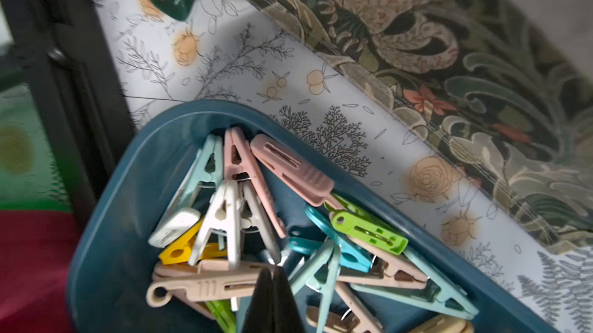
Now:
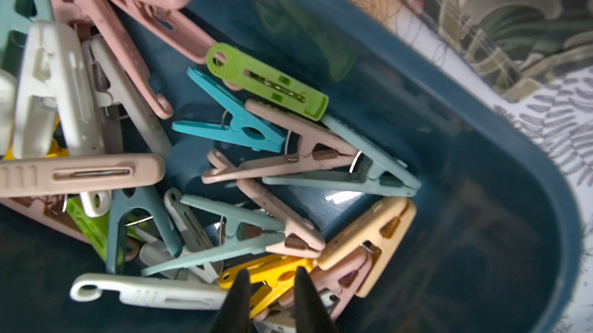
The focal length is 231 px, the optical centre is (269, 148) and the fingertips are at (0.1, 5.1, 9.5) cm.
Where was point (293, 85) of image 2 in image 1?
[385, 233]
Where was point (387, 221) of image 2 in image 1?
out of view
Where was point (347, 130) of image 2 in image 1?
[422, 263]
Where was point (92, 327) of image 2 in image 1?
out of view
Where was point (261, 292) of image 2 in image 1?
out of view
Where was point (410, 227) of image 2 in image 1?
out of view
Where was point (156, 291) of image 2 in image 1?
out of view
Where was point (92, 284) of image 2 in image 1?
out of view
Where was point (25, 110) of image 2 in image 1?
[204, 236]
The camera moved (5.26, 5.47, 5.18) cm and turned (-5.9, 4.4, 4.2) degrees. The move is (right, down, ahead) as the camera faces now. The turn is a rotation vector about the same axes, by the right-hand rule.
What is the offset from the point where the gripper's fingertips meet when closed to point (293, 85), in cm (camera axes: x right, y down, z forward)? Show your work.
Same point in image 1: (385, 233)
Lens distortion: small, but non-square pixels can throw off triangulation
Depth by eye ~ 10.0 cm
Right of the camera = (x - centre x) * depth / focal length = (293 - 269) * 10.0 / 231 = 1.0 cm
Down from the camera = (y - centre y) * depth / focal length = (85 - 148) * 10.0 / 231 = -2.7 cm
Offset = (right, down, depth) - fingertips = (1.0, -2.7, 10.0) - (0.1, 5.1, 9.5) = (0.9, -7.8, 0.5) cm
Would closing now pinch that exact spot? no
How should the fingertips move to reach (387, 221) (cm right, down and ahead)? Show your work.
Same point in image 1: out of view, so can't triangulate
Depth by eye ~ 11.8 cm
Right of the camera ~ 6.0 cm
Down from the camera ~ 3.4 cm
Offset = (right, down, depth) - fingertips = (6.0, 3.4, 11.8) - (0.1, 5.1, 9.5) = (5.9, -1.7, 2.3) cm
Would closing now pinch that exact spot? no
